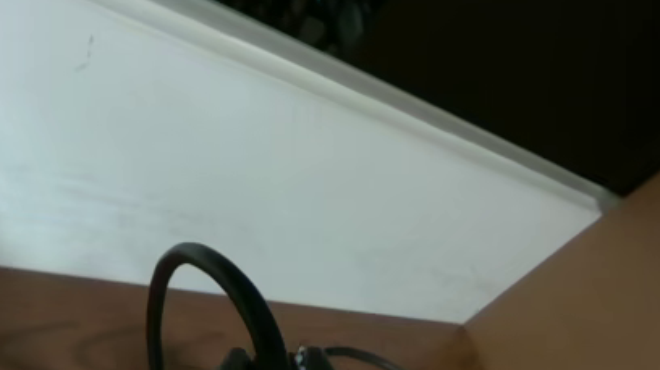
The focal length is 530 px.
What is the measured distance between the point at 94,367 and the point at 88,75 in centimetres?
32.9

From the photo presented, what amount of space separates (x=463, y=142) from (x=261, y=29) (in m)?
0.324

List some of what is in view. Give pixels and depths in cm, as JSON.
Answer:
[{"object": "white wall", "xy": [78, 142], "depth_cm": 49.4}]

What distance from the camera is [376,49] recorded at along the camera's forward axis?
703 mm

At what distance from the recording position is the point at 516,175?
2.669ft

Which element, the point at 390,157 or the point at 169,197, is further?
the point at 390,157

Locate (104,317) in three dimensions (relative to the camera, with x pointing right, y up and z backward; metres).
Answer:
(-0.276, -0.162, -0.615)

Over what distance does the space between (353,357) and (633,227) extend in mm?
530

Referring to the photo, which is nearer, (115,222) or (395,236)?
(115,222)

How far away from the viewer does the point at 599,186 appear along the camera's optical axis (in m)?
1.037

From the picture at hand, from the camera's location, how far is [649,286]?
0.904 m

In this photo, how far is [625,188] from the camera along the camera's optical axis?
3.311 feet

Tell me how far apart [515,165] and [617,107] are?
0.954 ft

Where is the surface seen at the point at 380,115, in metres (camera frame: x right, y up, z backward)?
(0.057, 0.081, -0.623)

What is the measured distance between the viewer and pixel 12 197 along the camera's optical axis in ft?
1.671

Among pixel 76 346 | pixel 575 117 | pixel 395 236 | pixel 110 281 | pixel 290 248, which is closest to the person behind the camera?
pixel 76 346

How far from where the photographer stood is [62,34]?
41.7 centimetres

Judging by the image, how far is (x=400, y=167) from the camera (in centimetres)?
69.8
